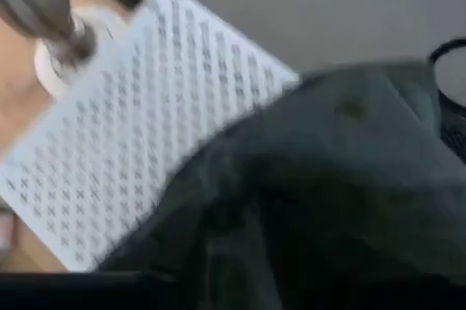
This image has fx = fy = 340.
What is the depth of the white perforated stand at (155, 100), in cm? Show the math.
True span ≈ 21.0 cm
Opposite edges: (24, 222), (232, 29)
Apparent span = √((232 - 24)² + (222 - 29)²) = 284 px
Depth = focal length × true span / apparent span = 340 × 21.0 / 284 = 25.1 cm
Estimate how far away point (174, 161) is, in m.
0.237
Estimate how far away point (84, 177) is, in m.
0.246
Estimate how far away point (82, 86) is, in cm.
26.2
